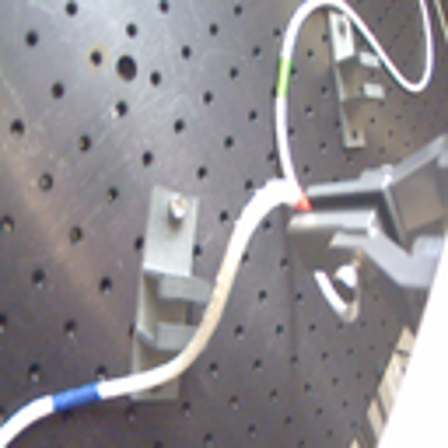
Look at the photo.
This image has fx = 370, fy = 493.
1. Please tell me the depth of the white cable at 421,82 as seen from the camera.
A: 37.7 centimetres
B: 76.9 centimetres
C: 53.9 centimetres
A: 37.7 centimetres
